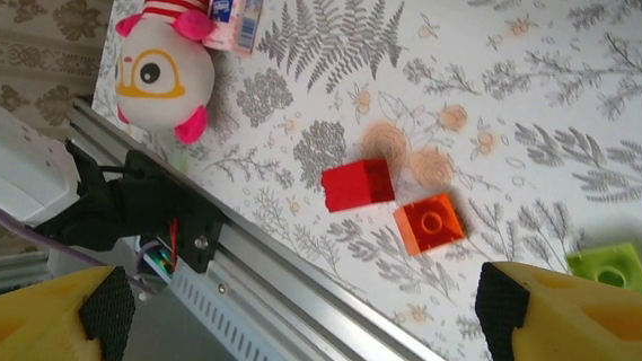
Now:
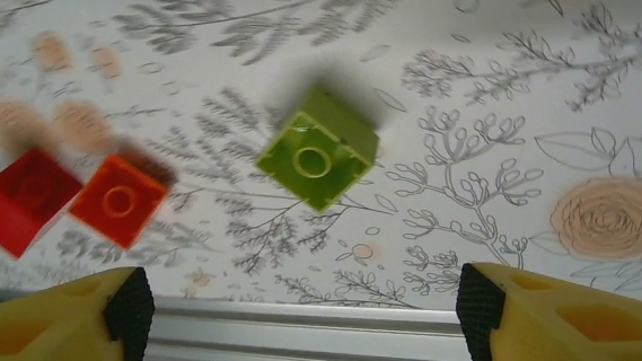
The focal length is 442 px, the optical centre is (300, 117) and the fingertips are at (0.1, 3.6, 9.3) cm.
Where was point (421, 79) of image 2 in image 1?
out of view
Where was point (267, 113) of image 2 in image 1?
[578, 235]
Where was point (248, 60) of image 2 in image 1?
[593, 196]
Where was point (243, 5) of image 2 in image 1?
[614, 165]
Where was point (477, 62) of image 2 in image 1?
out of view
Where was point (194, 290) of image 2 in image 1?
[404, 319]
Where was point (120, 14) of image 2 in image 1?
[520, 124]
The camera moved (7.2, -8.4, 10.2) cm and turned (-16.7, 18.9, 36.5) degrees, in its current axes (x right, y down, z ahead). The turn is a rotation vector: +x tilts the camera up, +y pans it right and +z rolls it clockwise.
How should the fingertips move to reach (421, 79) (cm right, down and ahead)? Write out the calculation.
Same point in image 1: out of view, so can't triangulate
Depth ≈ 15.3 cm
Right of the camera = (x − centre x) × depth ÷ focal length = (421 − 300) × 15.3 ÷ 442 = 4.2 cm
Down from the camera = (y − centre y) × depth ÷ focal length = (79 − 117) × 15.3 ÷ 442 = -1.3 cm
From the fingertips = (right, down, depth) − fingertips = (4.2, -1.3, 15.3) − (0.1, 3.6, 9.3) = (4.1, -4.9, 6.0) cm
Between the fingers? no
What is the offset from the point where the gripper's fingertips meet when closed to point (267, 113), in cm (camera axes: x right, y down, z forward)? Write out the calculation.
Same point in image 1: (578, 235)
Lens distortion: small
With the camera's turn undone = (578, 235) rotated by (16.7, -18.9, -36.5) degrees = (390, -19)
Shift in y = -19 − 113 = -132 px
Pixels from centre = -19 − 117 = -136 px
Depth = (focal length × move down − pixels from centre × move ahead) ÷ shift = (442 × (-8.4) − (-136) × 10.2) ÷ (-132) = (-3712.8 − (-1387.2)) ÷ (-132) = -2325.6 ÷ (-132) = 17.6 cm
Right of the camera = (x − centre x) × depth ÷ focal length = (267 − 300) × 17.6 ÷ 442 = -1.3 cm
Down from the camera = (y − centre y) × depth ÷ focal length = (113 − 117) × 17.6 ÷ 442 = -0.2 cm
From the fingertips = (right, down, depth) − fingertips = (-1.3, -0.2, 17.6) − (0.1, 3.6, 9.3) = (-1.4, -3.8, 8.3) cm
Between the fingers? no
